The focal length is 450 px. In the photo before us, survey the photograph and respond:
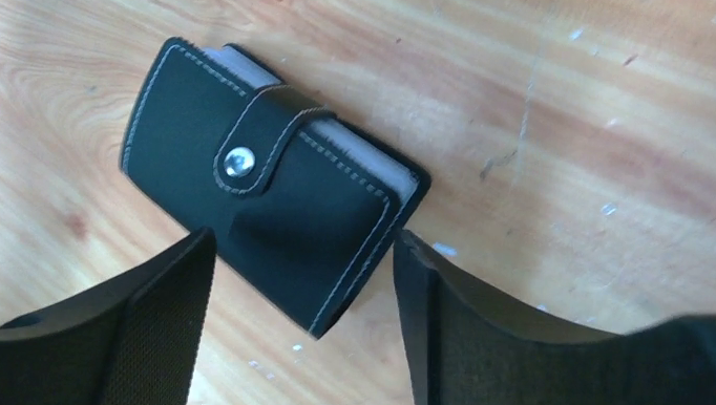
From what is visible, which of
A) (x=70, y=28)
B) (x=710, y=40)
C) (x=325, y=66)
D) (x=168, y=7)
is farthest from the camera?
(x=70, y=28)

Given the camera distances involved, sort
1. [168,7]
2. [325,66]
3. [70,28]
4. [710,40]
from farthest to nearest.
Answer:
[70,28] > [168,7] > [325,66] > [710,40]

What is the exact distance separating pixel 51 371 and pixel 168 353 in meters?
0.046

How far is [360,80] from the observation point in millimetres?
172

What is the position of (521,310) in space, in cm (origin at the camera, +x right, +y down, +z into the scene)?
(3.0, 2.0, 8.7)

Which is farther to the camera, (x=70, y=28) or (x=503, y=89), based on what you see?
(x=70, y=28)

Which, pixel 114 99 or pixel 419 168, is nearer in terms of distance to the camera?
pixel 419 168

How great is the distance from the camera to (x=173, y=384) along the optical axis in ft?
0.349

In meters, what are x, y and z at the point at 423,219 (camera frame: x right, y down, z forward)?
(0.024, 0.006, 0.171)

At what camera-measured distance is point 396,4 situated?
6.45 inches

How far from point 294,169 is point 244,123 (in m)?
0.023

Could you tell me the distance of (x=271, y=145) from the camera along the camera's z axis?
0.143 meters

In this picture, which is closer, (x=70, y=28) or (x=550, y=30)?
(x=550, y=30)

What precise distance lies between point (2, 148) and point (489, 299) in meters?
0.292

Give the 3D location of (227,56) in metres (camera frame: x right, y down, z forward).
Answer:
(-0.049, -0.055, 0.165)

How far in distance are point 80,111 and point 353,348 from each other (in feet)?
0.605

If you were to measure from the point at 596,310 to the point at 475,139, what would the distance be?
0.225ft

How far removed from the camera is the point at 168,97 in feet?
0.511

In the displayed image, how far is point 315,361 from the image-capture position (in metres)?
0.194

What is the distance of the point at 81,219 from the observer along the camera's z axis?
0.768 ft

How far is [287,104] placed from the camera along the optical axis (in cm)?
14.7

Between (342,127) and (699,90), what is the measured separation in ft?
0.350

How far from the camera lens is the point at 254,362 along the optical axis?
0.673 feet
